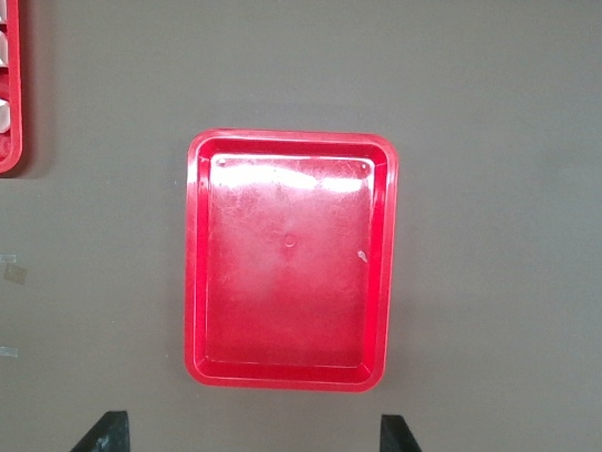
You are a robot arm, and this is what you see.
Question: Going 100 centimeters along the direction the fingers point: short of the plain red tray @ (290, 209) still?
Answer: No

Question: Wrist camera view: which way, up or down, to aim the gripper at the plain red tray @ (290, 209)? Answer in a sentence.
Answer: Move up in the image.

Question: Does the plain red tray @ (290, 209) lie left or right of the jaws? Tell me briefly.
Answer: Hmm, right.

